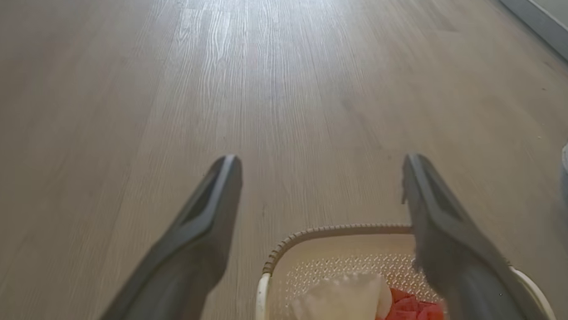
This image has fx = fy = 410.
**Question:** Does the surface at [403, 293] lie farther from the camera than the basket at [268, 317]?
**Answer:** yes

